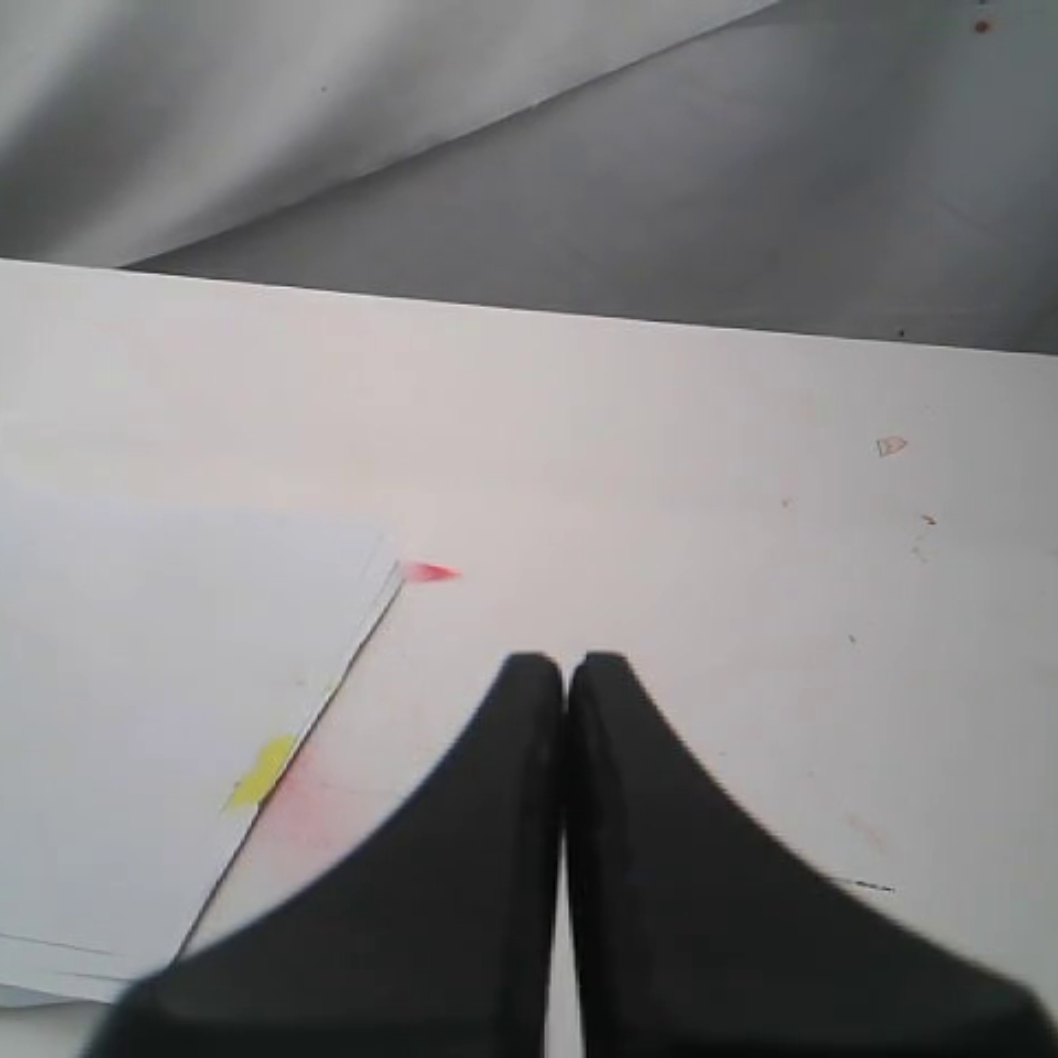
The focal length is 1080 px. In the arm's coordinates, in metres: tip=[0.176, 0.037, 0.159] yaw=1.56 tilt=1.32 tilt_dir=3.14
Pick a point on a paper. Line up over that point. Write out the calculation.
Paper: pixel (78, 673)
Where the gripper would land: below the picture
Offset right in the picture ≈ -0.171 m
Offset up in the picture ≈ 0.210 m
Picture right, in the arm's axes = (cos(yaw), sin(yaw)) = (cos(1.56), sin(1.56)) = (0.011, 1.000)
Picture up, in the arm's axes = (-sin(yaw), cos(yaw)) = (-1.000, 0.011)
Move = offset right × picture right + offset up × picture up = -0.171 × (0.011, 1.000) + 0.210 × (-1.000, 0.011) = (-0.212, -0.169) m
Goal = tip + move = (0.176, 0.037) + (-0.212, -0.169) = (-0.036, -0.132) m
Distance to move = √((-0.212)² + (-0.169)²) = 0.271 m
Lined up before the move (within 0.02 m)? 0.271 ≥ 0.02, so no
